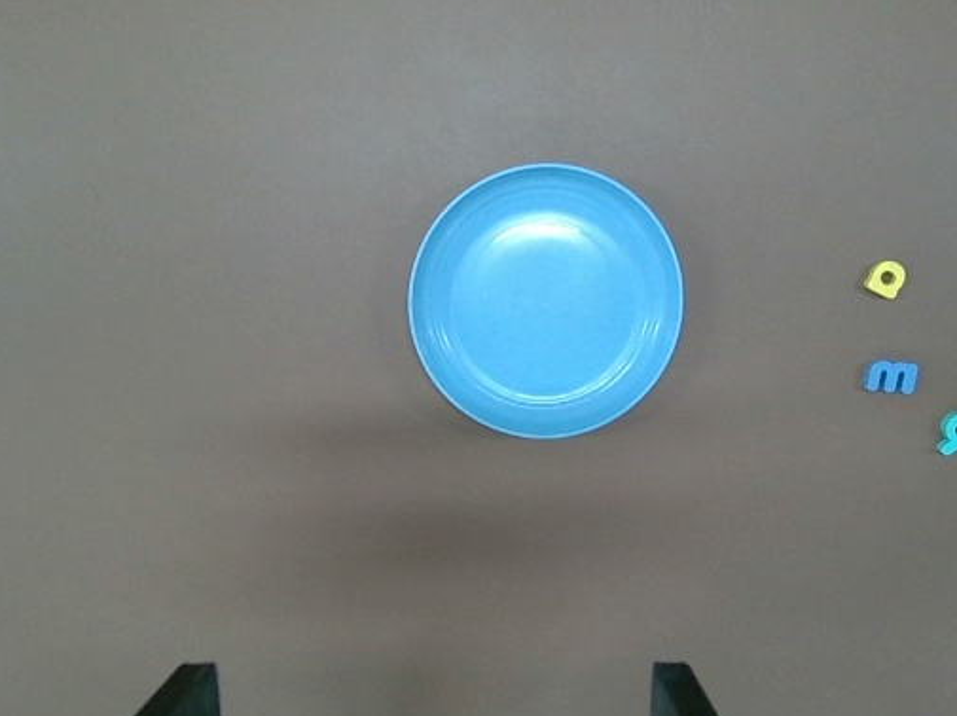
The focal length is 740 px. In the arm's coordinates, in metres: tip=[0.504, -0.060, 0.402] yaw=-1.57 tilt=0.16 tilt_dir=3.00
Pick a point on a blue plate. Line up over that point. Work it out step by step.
Blue plate: pixel (546, 298)
Going straight down, the gripper lands at: (480, 357)
Gap right in the image: about 0.050 m
Gap up in the image: about 0.043 m
Image right, in the arm's axes = (cos(yaw), sin(yaw)) = (cos(-1.57), sin(-1.57)) = (0.001, -1.000)
Image up, in the arm's axes = (-sin(yaw), cos(yaw)) = (1.000, 0.001)
Move = gap right * image right + gap up * image up = 0.050 * (0.001, -1.000) + 0.043 * (1.000, 0.001) = (0.043, -0.050) m
Goal = tip + move = (0.504, -0.060) + (0.043, -0.050) = (0.547, -0.110) m
Length of the move = sqrt(0.043^2 + (-0.050)^2) = 0.066 m
Lined up before moving (within 0.02 m)? 0.066 >= 0.02, so no
